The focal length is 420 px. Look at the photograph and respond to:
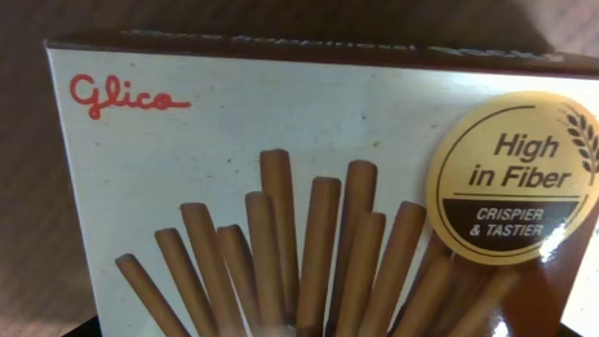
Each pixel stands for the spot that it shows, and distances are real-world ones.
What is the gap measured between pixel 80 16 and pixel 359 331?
72 millimetres

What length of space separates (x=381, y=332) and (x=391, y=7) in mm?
55

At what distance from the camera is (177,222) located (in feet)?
0.211

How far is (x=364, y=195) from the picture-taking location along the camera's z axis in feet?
0.197

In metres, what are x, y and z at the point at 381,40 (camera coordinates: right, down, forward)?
(0.015, -0.023, 0.073)

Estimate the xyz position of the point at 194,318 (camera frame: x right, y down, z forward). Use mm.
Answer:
(-17, 25, 70)

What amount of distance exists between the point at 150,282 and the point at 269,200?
0.025 metres

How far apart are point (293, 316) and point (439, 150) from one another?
0.035 metres

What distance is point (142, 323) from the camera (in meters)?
0.071

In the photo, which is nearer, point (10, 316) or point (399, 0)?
point (399, 0)

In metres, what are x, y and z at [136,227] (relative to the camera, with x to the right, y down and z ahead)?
(-0.025, 0.009, 0.065)

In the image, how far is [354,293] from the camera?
66 millimetres

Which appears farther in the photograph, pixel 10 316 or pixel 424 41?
pixel 10 316

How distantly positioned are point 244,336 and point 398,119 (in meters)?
0.043

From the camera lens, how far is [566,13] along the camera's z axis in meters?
0.070

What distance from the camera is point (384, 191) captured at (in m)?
0.060

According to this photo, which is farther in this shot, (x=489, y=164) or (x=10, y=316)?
(x=10, y=316)

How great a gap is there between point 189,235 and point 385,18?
4.9cm

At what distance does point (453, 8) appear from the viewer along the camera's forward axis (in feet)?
0.232

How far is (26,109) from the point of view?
8.3 cm

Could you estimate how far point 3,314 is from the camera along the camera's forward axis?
0.334 feet
